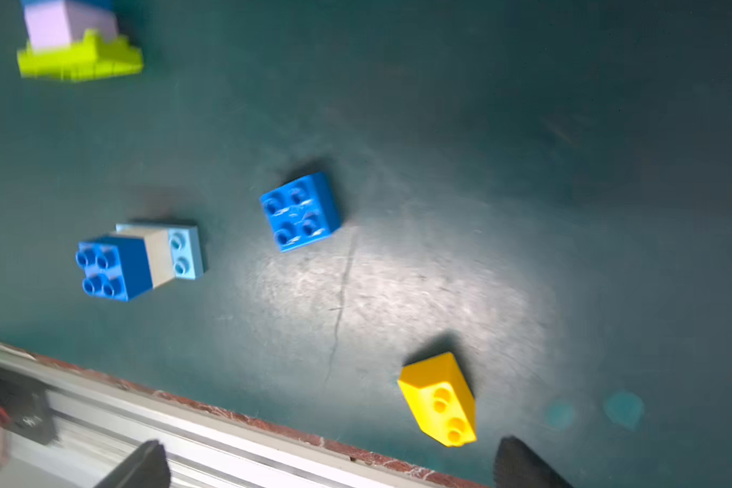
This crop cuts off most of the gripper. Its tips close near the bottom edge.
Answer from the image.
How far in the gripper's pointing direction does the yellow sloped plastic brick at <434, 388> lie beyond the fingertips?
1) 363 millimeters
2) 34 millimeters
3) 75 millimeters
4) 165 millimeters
3) 75 millimeters
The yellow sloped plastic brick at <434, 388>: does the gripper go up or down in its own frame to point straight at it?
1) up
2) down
2) down
